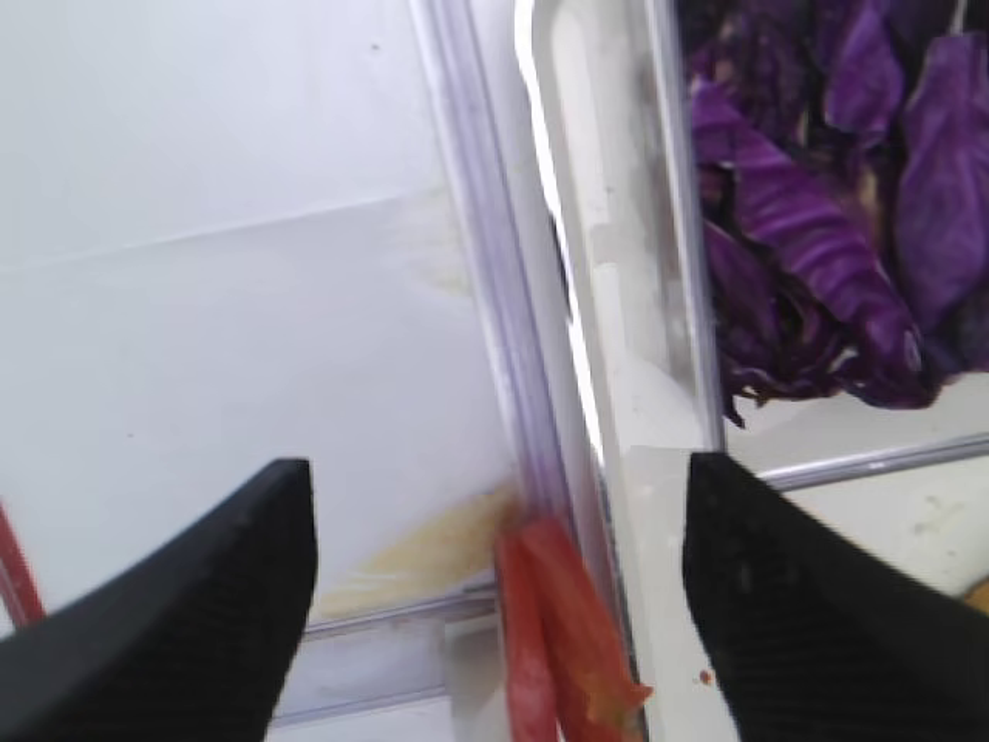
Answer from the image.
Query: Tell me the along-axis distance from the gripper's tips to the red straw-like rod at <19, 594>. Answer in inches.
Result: 3.6
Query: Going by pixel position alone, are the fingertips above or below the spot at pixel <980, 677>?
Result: above
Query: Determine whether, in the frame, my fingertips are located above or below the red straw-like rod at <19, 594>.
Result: above
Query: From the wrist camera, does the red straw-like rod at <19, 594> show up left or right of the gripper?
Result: left
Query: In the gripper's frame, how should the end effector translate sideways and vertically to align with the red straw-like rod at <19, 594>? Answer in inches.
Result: left by 5.8, then down by 3.6
